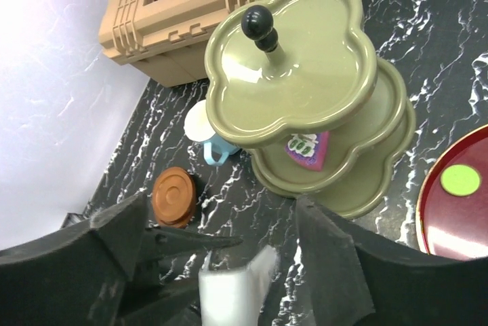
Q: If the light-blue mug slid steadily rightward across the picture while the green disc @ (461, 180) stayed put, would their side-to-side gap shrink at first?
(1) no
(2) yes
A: (2)
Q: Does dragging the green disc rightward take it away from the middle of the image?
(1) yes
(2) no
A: (1)
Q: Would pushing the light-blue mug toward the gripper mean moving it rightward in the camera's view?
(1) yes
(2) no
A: (1)
